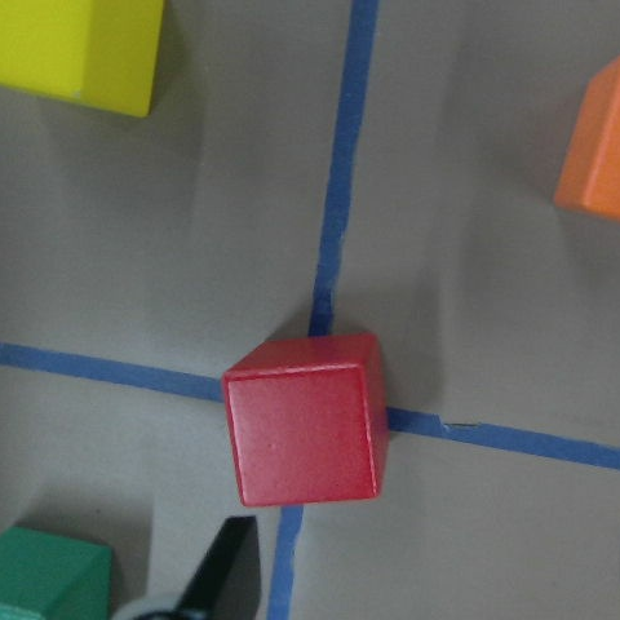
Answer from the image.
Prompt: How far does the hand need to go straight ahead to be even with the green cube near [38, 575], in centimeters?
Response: It's 7.9 centimeters.

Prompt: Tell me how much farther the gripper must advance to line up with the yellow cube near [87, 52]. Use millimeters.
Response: 40 millimeters forward.

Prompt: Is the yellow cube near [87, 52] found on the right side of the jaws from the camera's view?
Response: no

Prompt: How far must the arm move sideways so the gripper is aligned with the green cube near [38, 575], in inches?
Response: Just about 6.2 inches left.

